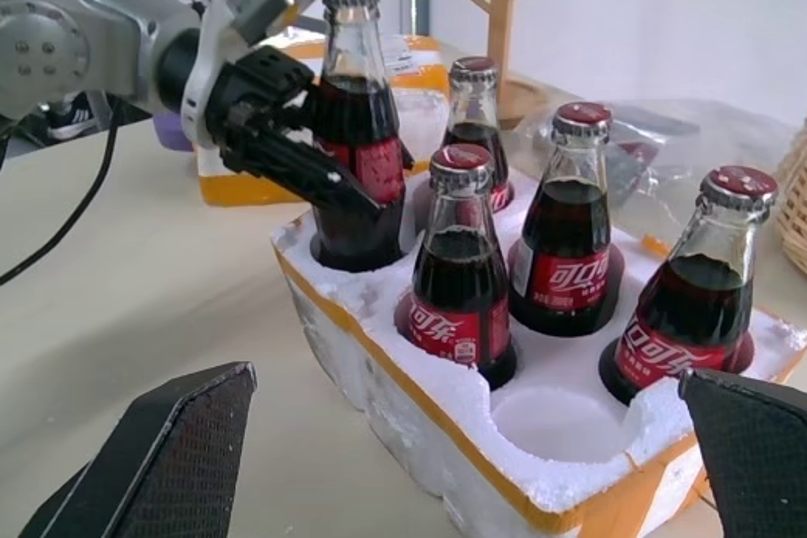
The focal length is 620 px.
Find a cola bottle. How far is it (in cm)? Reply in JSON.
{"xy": [564, 279], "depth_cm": 32.0}
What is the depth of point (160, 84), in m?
0.312
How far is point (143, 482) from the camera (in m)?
0.065
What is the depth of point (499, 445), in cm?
25.0
